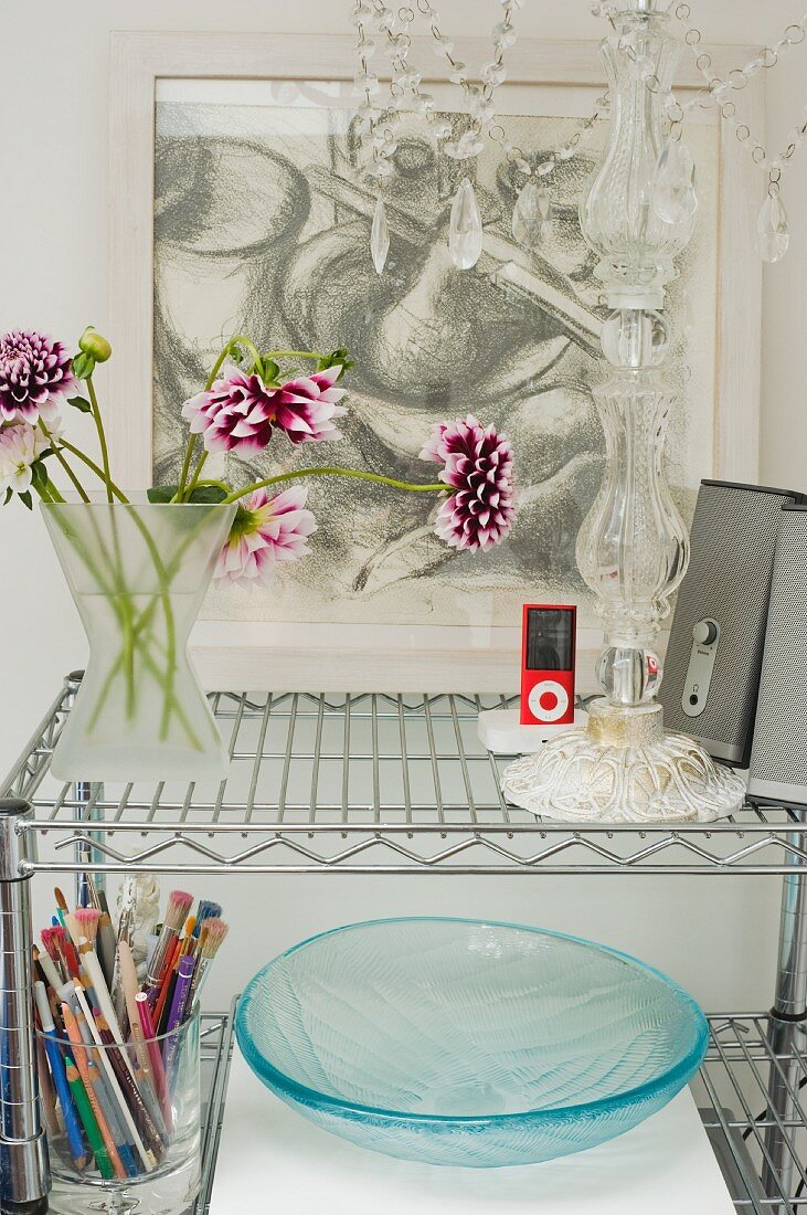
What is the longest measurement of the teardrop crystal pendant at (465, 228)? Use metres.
0.06 meters.
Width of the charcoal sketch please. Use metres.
0.48 meters.
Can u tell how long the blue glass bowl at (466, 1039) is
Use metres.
0.35 meters.
